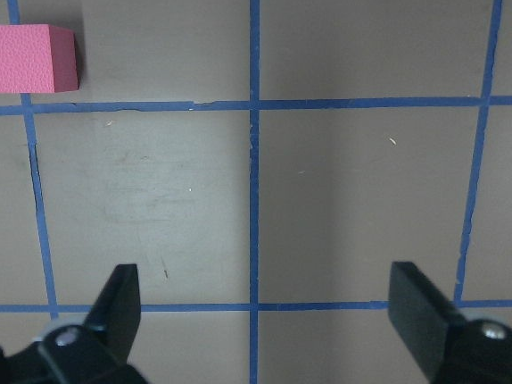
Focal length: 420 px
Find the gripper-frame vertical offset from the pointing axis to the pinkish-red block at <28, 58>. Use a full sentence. The gripper's vertical error to the pinkish-red block at <28, 58>, expressed in its own frame, is 90 millimetres up.
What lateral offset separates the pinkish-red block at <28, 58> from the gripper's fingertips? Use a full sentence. The horizontal offset in the image from the tool tip to the pinkish-red block at <28, 58> is 198 millimetres left.
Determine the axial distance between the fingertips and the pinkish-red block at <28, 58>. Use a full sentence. The axial distance from the jaws to the pinkish-red block at <28, 58> is 228 millimetres.
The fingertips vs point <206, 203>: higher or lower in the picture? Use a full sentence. The fingertips are lower in the picture.
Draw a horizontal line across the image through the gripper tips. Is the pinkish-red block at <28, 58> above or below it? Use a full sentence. In the image, the pinkish-red block at <28, 58> is above the gripper tips.
